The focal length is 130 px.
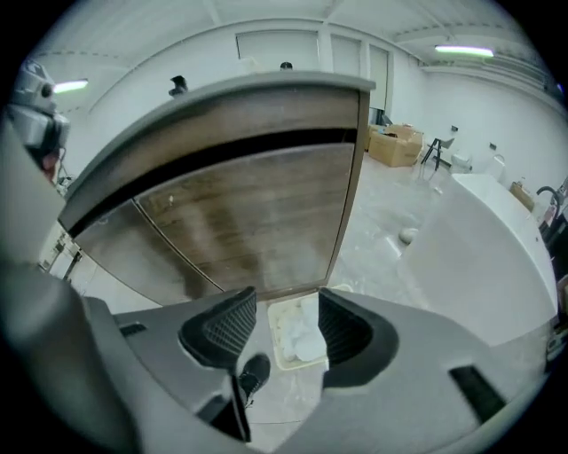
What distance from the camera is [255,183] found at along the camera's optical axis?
193mm

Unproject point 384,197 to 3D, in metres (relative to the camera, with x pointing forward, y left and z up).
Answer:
(1.173, -1.006, 0.258)

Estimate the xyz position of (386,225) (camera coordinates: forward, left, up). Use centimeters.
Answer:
(90.5, -78.6, -2.4)

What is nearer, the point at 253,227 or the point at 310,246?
the point at 253,227

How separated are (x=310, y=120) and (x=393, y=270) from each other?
89.7cm

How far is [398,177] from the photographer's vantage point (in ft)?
4.84

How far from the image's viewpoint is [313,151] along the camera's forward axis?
0.577 feet

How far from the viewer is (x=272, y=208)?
23.2 centimetres

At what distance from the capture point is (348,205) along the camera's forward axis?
0.26 m

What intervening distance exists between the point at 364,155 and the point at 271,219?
2727mm

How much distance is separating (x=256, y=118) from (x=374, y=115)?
13.713 feet

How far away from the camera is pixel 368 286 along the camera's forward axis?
2.016ft

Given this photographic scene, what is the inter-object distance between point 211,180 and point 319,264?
37.1 cm

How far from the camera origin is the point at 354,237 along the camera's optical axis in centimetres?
86.6

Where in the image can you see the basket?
[280, 358]

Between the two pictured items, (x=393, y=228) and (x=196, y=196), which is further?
(x=393, y=228)

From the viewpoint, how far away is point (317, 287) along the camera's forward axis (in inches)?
22.20

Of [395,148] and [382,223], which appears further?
[395,148]
